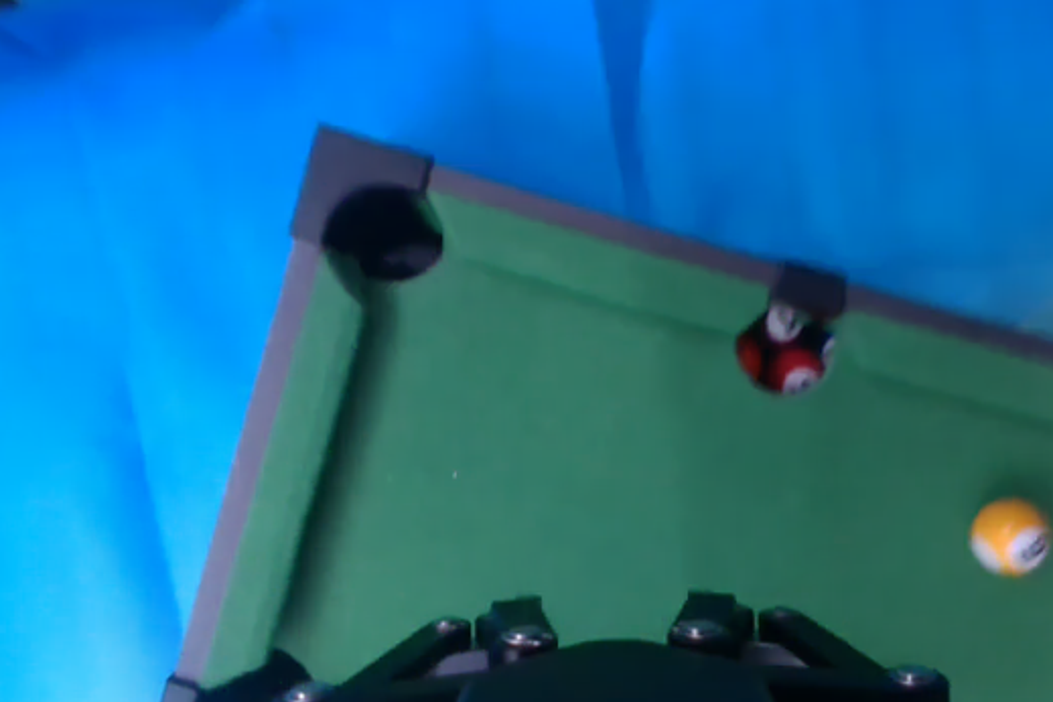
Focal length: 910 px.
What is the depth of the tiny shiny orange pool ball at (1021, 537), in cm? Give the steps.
Physical size ~ 2.6 cm
Endpoints: (970, 537), (1049, 537)
Apparent size = 1049 - 970 = 79 px
Distance from the camera = focal length * physical size / apparent size = 910 * 2.6 / 79 = 29.9 cm
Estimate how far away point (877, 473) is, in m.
0.327
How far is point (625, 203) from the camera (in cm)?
37.1
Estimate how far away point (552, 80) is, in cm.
36.6
